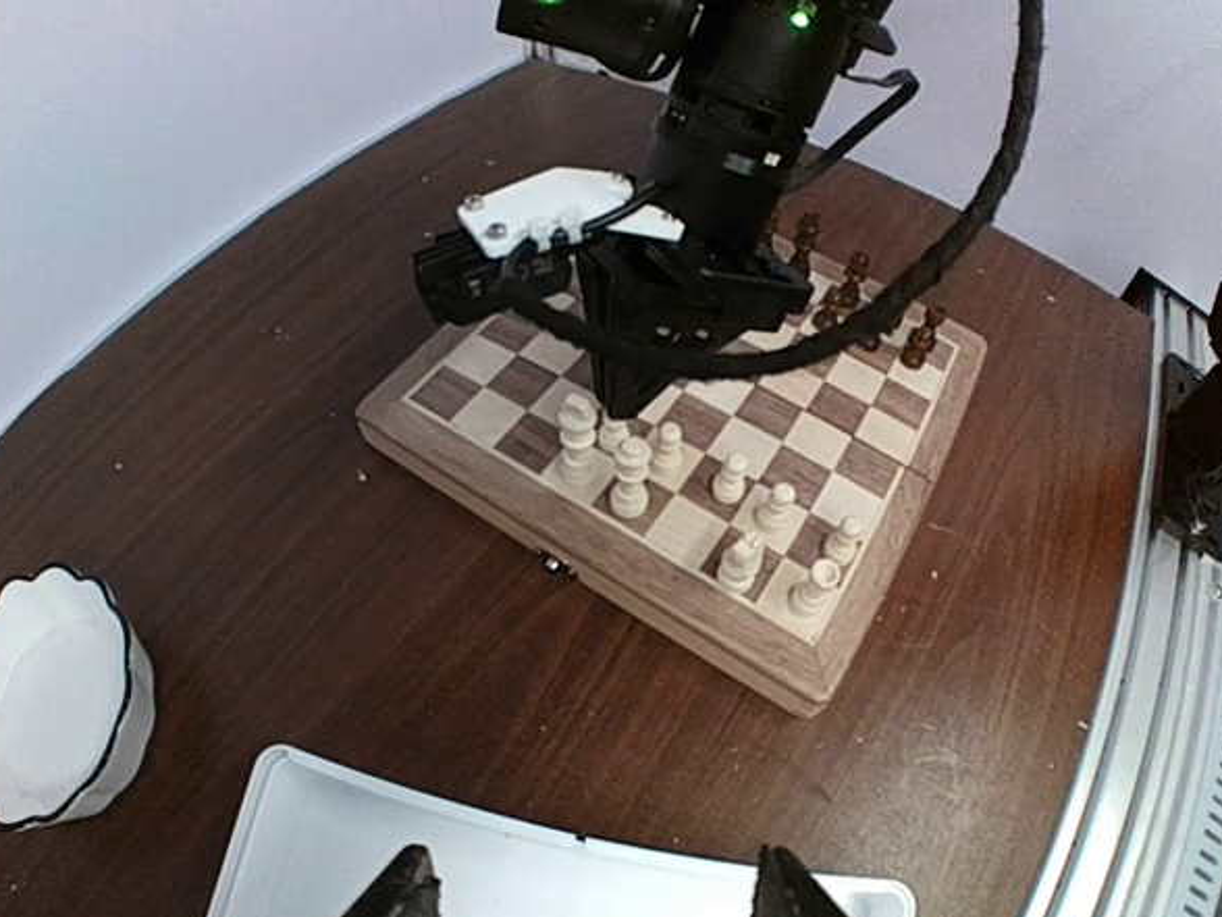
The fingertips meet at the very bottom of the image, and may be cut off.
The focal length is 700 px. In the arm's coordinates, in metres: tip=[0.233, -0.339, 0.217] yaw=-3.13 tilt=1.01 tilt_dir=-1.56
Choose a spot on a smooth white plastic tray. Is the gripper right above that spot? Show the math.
Smooth white plastic tray: at (551, 913)
Where the gripper would land: (599, 912)
Offset right in the image ≈ -0.020 m
Offset up in the image ≈ -0.001 m
Image right, in the arm's axes = (cos(yaw), sin(yaw)) = (cos(-3.13), sin(-3.13)) = (-1.000, -0.012)
Image up, in the arm's axes = (-sin(yaw), cos(yaw)) = (0.012, -1.000)
Move = offset right × image right + offset up × image up = -0.020 × (-1.000, -0.012) + (-0.001) × (0.012, -1.000) = (0.020, 0.001) m
New position = tip + move = (0.233, -0.339) + (0.020, 0.001) = (0.253, -0.338) m
Length of the move = √(0.020² + 0.001²) = 0.02002 m
Lined up (within 0.02 m)? 0.02002 ≥ 0.02, so no
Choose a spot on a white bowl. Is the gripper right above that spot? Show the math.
White bowl: at (46, 691)
Where the gripper would land: (599, 912)
Offset right in the image ≈ -0.302 m
Offset up in the image ≈ 0.076 m
Image right, in the arm's axes = (cos(yaw), sin(yaw)) = (cos(-3.13), sin(-3.13)) = (-1.000, -0.012)
Image up, in the arm's axes = (-sin(yaw), cos(yaw)) = (0.012, -1.000)
Move = offset right × image right + offset up × image up = -0.302 × (-1.000, -0.012) + 0.076 × (0.012, -1.000) = (0.303, -0.072) m
New position = tip + move = (0.233, -0.339) + (0.303, -0.072) = (0.536, -0.411) m
Length of the move = √(0.303² + (-0.072)²) = 0.311 m
Lined up (within 0.02 m)? 0.311 ≥ 0.02, so no
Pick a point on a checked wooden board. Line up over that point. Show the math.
Checked wooden board: at (855, 427)
Where the gripper would land: (599, 912)
Offset right in the image ≈ 0.141 m
Offset up in the image ≈ 0.235 m
Image right, in the arm's axes = (cos(yaw), sin(yaw)) = (cos(-3.13), sin(-3.13)) = (-1.000, -0.012)
Image up, in the arm's axes = (-sin(yaw), cos(yaw)) = (0.012, -1.000)
Move = offset right × image right + offset up × image up = 0.141 × (-1.000, -0.012) + 0.235 × (0.012, -1.000) = (-0.138, -0.237) m
New position = tip + move = (0.233, -0.339) + (-0.138, -0.237) = (0.095, -0.576) m
Length of the move = √((-0.138)² + (-0.237)²) = 0.274 m
Lined up already (within 0.02 m)? 0.274 ≥ 0.02, so no
